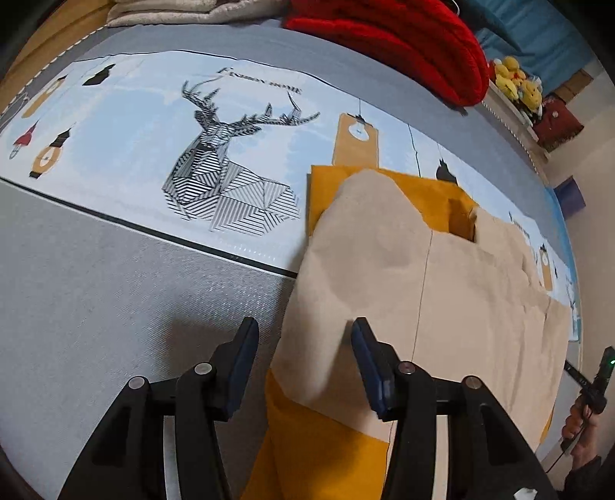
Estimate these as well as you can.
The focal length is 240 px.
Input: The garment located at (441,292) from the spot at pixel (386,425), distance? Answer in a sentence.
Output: Going straight from the garment located at (441,292) to the spot at pixel (386,425) covers 106 mm.
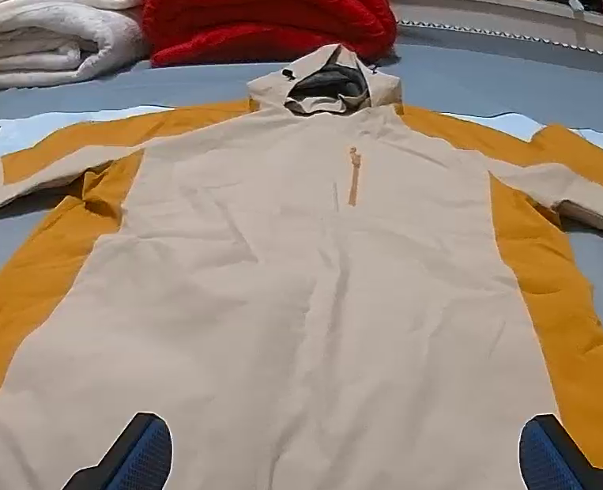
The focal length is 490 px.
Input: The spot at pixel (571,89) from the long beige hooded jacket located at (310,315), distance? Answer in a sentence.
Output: Going straight from the spot at pixel (571,89) to the long beige hooded jacket located at (310,315) covers 942 mm.
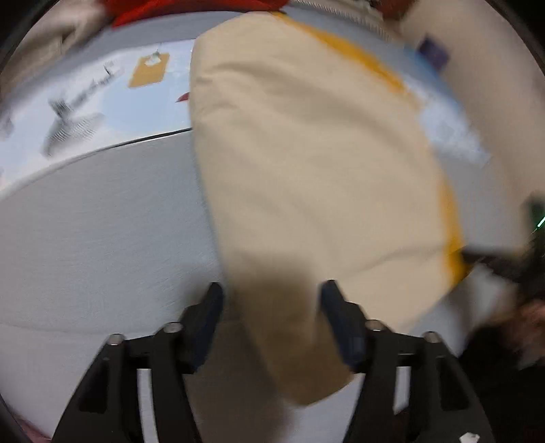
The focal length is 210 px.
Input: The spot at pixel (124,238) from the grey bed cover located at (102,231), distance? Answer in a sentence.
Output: Going straight from the spot at pixel (124,238) to the grey bed cover located at (102,231) covers 33 mm.
